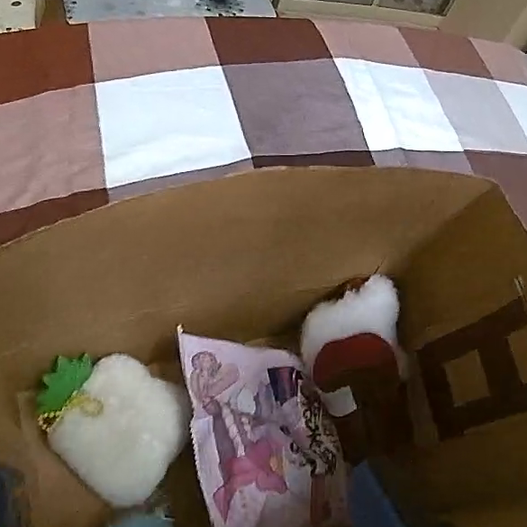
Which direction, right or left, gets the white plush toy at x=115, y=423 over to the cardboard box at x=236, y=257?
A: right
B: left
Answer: A
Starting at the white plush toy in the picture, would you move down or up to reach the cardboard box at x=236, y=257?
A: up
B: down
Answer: A
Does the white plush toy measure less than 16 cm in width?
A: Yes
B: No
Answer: A
